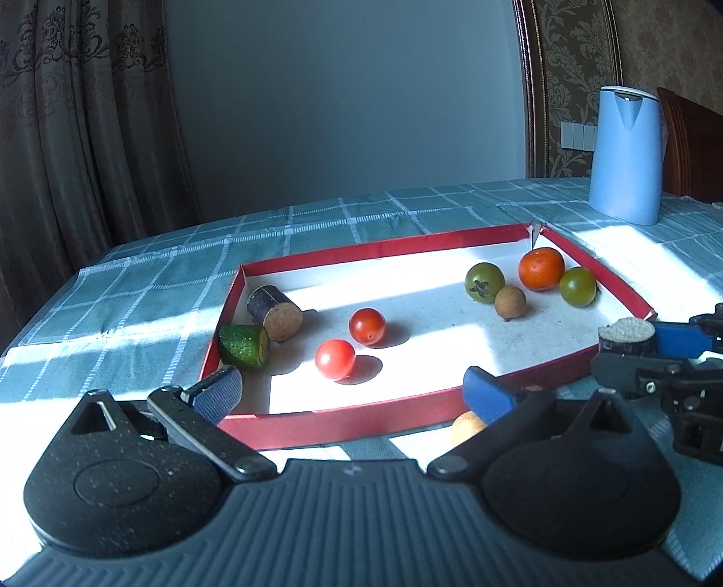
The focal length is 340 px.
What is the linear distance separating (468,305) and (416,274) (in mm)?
67

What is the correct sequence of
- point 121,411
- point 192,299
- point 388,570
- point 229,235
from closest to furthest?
point 388,570
point 121,411
point 192,299
point 229,235

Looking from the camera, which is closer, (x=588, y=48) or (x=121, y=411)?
(x=121, y=411)

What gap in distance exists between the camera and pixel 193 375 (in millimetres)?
231

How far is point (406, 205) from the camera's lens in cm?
53.8

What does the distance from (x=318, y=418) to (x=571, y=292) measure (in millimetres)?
226

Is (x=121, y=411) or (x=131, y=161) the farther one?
(x=131, y=161)

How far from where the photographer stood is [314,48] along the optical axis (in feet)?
3.045

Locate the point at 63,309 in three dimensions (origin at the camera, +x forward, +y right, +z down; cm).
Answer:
(35.4, -42.0, 3.4)

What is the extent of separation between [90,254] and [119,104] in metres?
0.561

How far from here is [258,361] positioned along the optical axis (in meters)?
0.218

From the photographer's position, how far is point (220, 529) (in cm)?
4.1

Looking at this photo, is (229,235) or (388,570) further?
(229,235)

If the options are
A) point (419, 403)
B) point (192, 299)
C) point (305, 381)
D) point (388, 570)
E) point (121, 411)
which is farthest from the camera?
point (192, 299)

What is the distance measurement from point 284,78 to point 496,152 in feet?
2.561

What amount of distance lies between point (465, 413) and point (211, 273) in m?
0.337

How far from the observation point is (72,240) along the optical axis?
0.631 meters

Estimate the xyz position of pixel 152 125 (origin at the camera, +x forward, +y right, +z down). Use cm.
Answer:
(95.5, -71.7, -57.8)

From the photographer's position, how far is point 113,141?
2.406ft

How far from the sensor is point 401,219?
0.479m

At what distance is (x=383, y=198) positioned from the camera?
1.943ft

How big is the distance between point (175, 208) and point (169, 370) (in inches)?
43.71

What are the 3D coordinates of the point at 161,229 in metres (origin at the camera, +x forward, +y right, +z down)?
(1.078, -0.697, -0.209)
